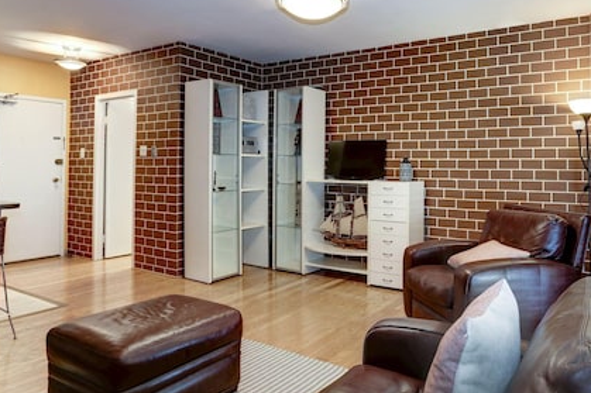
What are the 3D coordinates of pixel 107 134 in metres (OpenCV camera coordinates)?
(-2.22, -0.76, 5.79)

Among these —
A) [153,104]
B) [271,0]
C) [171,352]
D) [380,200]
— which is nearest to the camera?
[171,352]

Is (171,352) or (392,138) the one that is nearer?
(171,352)

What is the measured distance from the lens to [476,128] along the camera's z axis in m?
4.05

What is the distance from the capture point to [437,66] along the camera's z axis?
4.24 metres

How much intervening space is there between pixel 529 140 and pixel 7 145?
568cm

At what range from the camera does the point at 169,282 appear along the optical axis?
15.5 ft

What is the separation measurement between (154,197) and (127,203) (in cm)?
120

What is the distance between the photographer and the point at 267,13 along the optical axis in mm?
3741

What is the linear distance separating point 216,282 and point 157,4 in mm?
2579

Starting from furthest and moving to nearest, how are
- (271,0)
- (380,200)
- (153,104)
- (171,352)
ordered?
(153,104) → (380,200) → (271,0) → (171,352)

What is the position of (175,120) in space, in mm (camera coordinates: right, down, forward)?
(-1207, -795, 4848)

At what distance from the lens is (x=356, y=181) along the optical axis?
4.60 m

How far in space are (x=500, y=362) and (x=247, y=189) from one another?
164 inches

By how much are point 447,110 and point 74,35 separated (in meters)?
3.71

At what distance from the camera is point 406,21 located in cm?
379

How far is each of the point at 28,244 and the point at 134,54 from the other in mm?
2628

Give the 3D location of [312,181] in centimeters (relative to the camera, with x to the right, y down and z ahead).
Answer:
(20, -17, 491)

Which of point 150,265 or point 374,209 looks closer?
point 374,209

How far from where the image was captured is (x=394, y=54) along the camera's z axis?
14.9ft

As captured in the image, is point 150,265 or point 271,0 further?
point 150,265

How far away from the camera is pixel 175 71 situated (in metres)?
4.80

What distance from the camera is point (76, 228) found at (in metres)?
6.14
